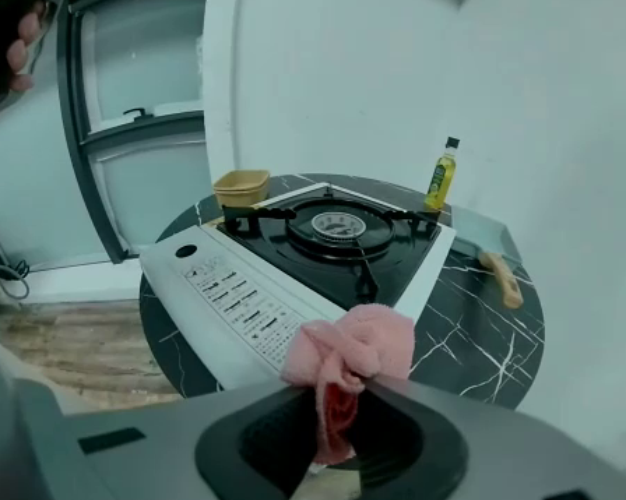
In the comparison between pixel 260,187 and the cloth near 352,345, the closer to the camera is the cloth near 352,345.
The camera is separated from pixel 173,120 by 96 centimeters.
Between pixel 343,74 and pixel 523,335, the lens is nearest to pixel 523,335.
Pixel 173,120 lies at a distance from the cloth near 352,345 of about 137 centimeters.
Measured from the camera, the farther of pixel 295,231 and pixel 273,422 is pixel 295,231.
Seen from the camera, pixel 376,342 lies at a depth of 10 centimeters.
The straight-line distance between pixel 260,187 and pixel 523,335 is 58 centimeters.
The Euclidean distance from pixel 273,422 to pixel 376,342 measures 6 centimeters.
